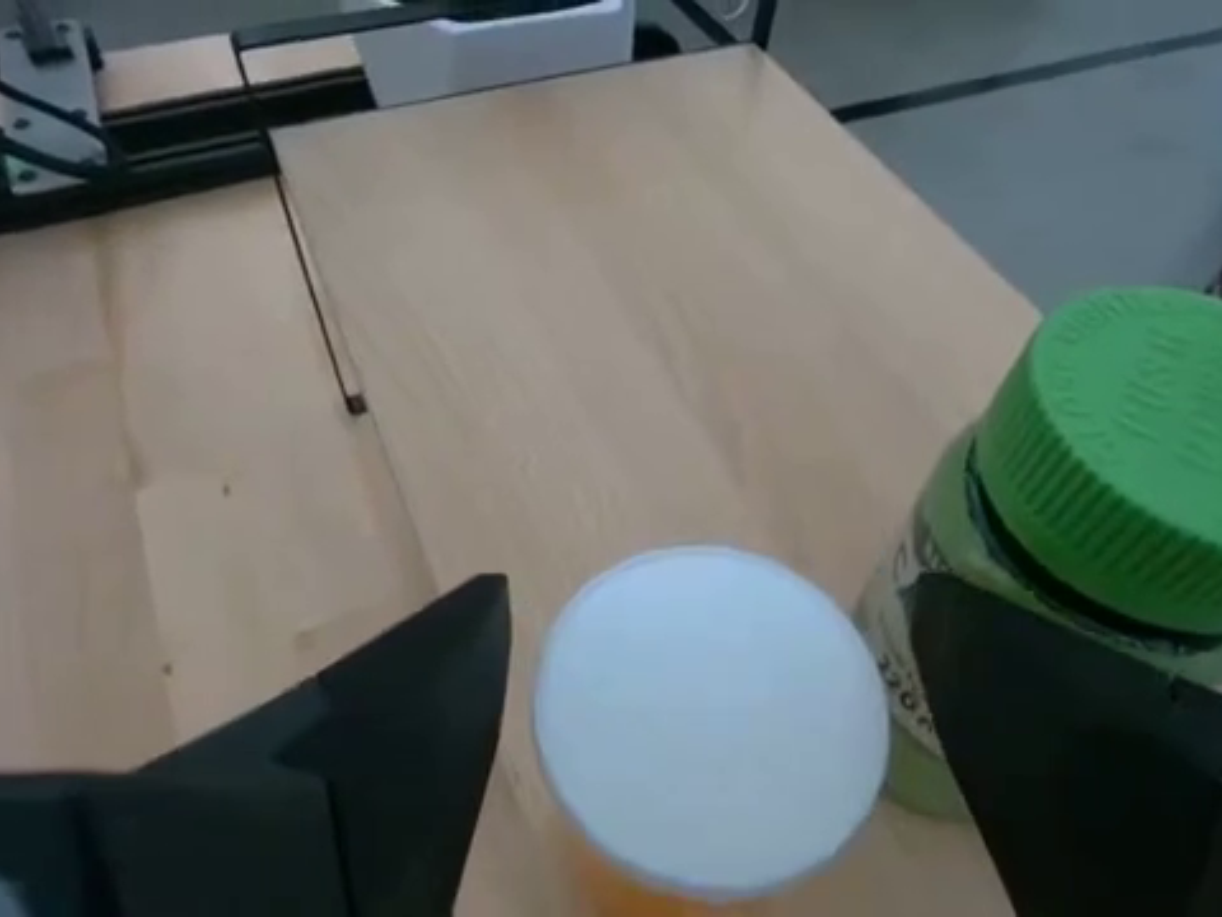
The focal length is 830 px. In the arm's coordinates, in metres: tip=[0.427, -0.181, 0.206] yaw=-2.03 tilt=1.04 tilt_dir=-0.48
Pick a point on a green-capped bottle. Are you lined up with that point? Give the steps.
Green-capped bottle: at (1162, 510)
Spot straight below the gripper: (707, 612)
Gap right in the picture ≈ 0.047 m
Gap up in the picture ≈ -0.002 m
Picture right, in the arm's axes = (cos(yaw), sin(yaw)) = (cos(-2.03), sin(-2.03)) = (-0.443, -0.896)
Picture up, in the arm's axes = (-sin(yaw), cos(yaw)) = (0.896, -0.443)
Move = gap right × picture right + gap up × picture up = 0.047 × (-0.443, -0.896) + (-0.002) × (0.896, -0.443) = (-0.023, -0.041) m
Target = tip + move = (0.427, -0.181) + (-0.023, -0.041) = (0.404, -0.222) m
Length of the move = √((-0.023)² + (-0.041)²) = 0.047 m
Lined up (within 0.02 m)? 0.047 ≥ 0.02, so no
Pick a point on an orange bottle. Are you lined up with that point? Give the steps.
Orange bottle: at (701, 727)
Spot straight below the gripper: (707, 612)
Gap right in the picture ≈ -0.001 m
Gap up in the picture ≈ -0.016 m
Picture right, in the arm's axes = (cos(yaw), sin(yaw)) = (cos(-2.03), sin(-2.03)) = (-0.443, -0.896)
Picture up, in the arm's axes = (-sin(yaw), cos(yaw)) = (0.896, -0.443)
Move = gap right × picture right + gap up × picture up = -0.001 × (-0.443, -0.896) + (-0.016) × (0.896, -0.443) = (-0.014, 0.008) m
Target = tip + move = (0.427, -0.181) + (-0.014, 0.008) = (0.413, -0.173) m
Length of the move = √((-0.014)² + 0.008²) = 0.016 m
Lined up (within 0.02 m)? 0.016 < 0.02, so yes
